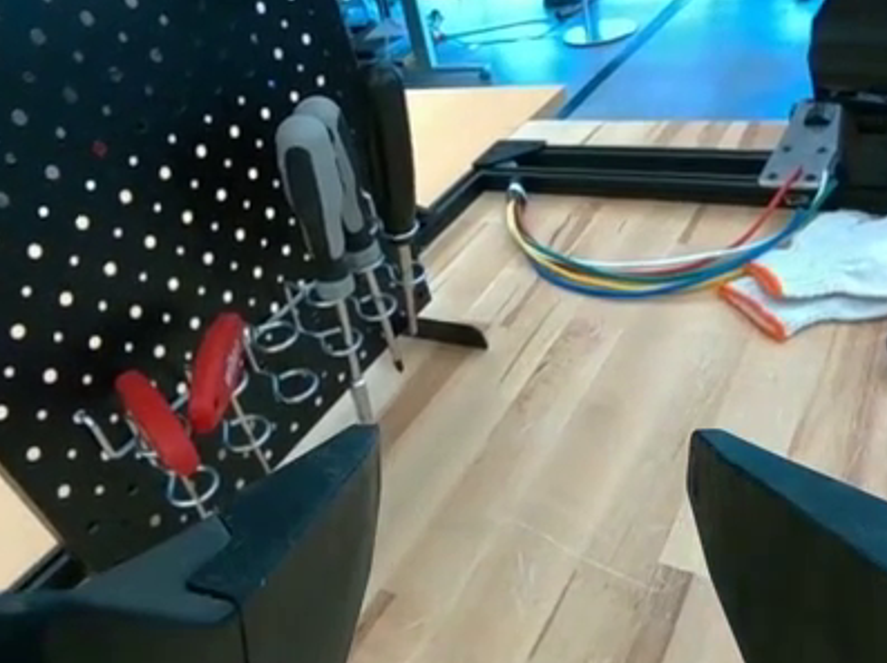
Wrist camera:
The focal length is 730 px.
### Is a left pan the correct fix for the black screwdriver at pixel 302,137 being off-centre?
yes

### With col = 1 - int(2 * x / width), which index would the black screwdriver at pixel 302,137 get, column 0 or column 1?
column 1

